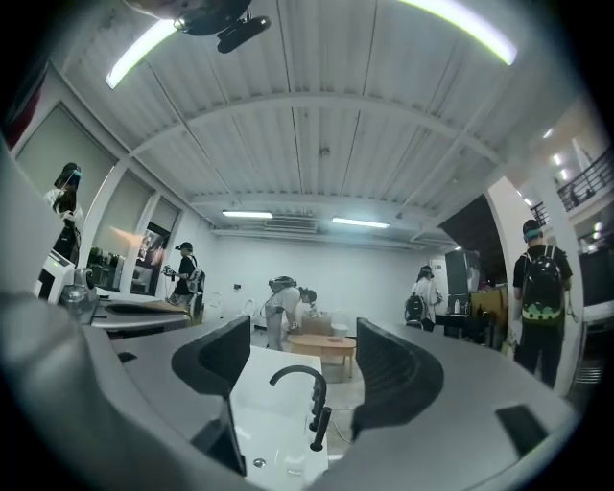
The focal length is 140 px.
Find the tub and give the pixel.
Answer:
(273,402)

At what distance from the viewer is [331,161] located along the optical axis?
5.998ft

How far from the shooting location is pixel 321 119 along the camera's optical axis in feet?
4.157

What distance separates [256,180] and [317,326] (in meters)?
2.943

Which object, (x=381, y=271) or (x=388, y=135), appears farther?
(x=381, y=271)

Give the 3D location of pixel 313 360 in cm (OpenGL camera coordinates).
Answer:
(6.9, -94.7, -103.9)

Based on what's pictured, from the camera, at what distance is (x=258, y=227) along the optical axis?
375.5 cm

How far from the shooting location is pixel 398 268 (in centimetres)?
356.4

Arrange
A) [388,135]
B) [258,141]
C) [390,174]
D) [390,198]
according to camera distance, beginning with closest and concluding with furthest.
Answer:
[388,135]
[258,141]
[390,174]
[390,198]

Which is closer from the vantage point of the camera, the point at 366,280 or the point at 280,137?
the point at 280,137

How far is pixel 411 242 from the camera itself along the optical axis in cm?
342.3

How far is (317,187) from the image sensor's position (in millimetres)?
2367

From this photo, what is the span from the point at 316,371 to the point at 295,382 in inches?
21.28

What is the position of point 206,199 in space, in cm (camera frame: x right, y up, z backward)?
(-211.5, 103.3, -268.7)

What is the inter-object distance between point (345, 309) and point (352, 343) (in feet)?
5.506

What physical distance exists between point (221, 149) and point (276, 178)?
3.216 feet

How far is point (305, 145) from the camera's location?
5.301ft

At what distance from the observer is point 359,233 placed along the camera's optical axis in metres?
3.819
